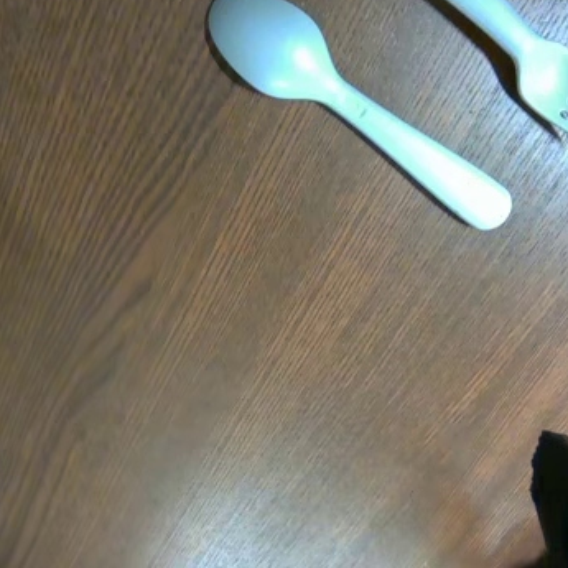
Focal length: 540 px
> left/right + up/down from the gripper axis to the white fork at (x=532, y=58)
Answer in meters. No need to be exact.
right: 0.12 m; up: 0.06 m
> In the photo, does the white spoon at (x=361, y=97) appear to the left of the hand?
no
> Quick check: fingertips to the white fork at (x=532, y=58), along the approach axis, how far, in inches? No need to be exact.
6 in
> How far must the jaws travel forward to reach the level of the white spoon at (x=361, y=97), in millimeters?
162 mm
